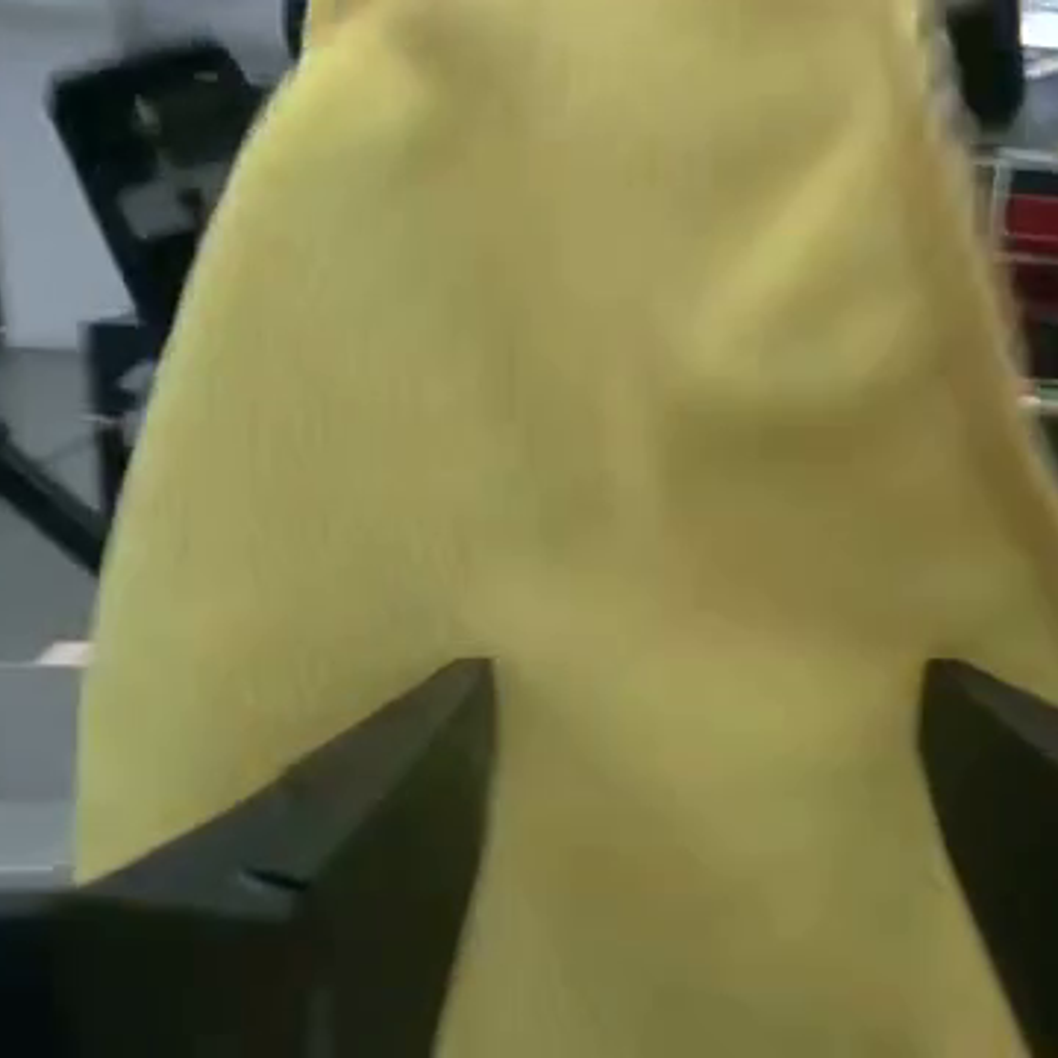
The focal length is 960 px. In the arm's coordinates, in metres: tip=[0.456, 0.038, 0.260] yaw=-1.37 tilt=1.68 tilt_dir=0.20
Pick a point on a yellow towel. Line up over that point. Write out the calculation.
Yellow towel: pixel (589, 430)
Where the gripper would land: (716, 695)
Offset right in the image ~ -0.016 m
Offset up in the image ~ 0.010 m
Image right, in the arm's axes = (cos(yaw), sin(yaw)) = (cos(-1.37), sin(-1.37)) = (0.199, -0.980)
Image up, in the arm's axes = (-sin(yaw), cos(yaw)) = (0.980, 0.199)
Move = offset right * image right + offset up * image up = -0.016 * (0.199, -0.980) + 0.010 * (0.980, 0.199) = (0.007, 0.018) m
New position = tip + move = (0.456, 0.038) + (0.007, 0.018) = (0.463, 0.056) m
Length of the move = sqrt(0.007**2 + 0.018**2) = 0.019 m
Lined up to begin with (within 0.02 m)? 0.019 < 0.02, so yes
